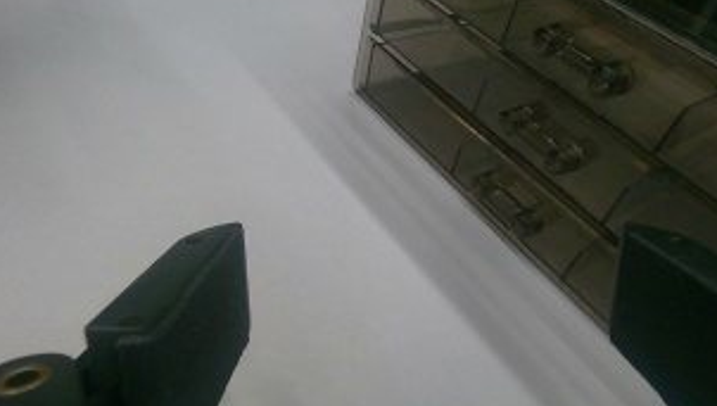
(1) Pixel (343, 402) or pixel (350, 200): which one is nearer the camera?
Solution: pixel (343, 402)
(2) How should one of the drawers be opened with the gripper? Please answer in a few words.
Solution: Grasp its handle and pull gently outward.
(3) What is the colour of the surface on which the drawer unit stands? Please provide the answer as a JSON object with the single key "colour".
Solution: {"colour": "white"}
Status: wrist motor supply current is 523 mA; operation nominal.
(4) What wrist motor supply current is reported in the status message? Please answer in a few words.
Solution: 523 mA
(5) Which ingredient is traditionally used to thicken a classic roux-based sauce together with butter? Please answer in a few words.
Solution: Wheat flour
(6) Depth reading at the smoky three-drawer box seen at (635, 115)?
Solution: around 16.4 cm
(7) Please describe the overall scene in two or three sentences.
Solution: A translucent, smoky brown drawer unit with clear-looking handles stands on a plain white surface at the upper right. Two dark gripper fingers extend into view from the lower left and lower right. The rest of the surface is largely empty, apart from soft shadows beside the unit.
